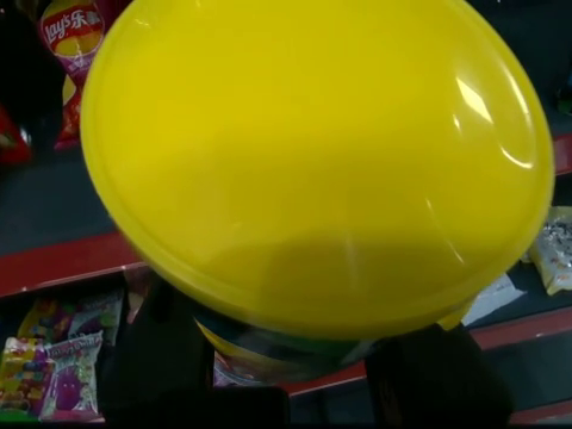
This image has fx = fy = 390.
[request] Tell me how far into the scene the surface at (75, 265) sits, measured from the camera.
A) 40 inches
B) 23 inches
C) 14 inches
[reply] C)
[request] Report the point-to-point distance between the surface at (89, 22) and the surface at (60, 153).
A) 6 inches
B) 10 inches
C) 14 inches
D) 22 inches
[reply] A)
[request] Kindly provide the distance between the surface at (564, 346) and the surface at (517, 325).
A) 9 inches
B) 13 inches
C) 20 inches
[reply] C)
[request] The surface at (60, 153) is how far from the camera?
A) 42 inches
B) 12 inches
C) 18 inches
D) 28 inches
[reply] C)
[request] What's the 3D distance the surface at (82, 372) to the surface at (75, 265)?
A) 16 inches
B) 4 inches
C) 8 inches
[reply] A)
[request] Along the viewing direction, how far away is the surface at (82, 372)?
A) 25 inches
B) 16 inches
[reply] A)
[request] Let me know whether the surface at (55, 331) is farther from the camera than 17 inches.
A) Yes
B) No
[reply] A)
